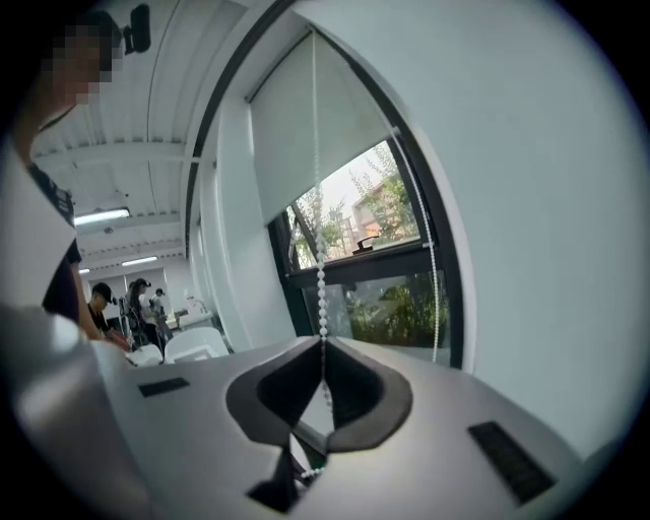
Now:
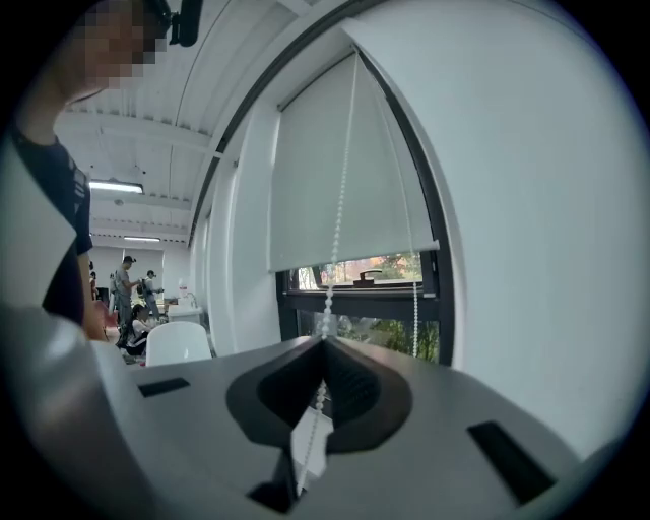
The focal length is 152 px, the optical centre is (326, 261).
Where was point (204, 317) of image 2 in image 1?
[216, 320]
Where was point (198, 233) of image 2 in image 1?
[193, 241]
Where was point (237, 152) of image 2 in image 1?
[213, 153]
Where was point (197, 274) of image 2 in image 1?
[200, 282]
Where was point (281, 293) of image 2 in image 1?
[284, 275]
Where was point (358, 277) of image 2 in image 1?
[356, 247]
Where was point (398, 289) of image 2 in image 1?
[398, 248]
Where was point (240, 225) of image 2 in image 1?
[231, 219]
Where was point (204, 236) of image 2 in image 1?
[199, 242]
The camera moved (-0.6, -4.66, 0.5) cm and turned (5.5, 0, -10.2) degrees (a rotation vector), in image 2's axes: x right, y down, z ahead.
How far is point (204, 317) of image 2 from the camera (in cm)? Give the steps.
Same point in image 1: (216, 320)
Lens distortion: too large to triangulate
Estimated depth ≈ 196.6 cm
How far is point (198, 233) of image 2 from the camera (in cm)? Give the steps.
Same point in image 1: (193, 241)
Lens distortion: too large to triangulate
Estimated depth ≈ 258.9 cm
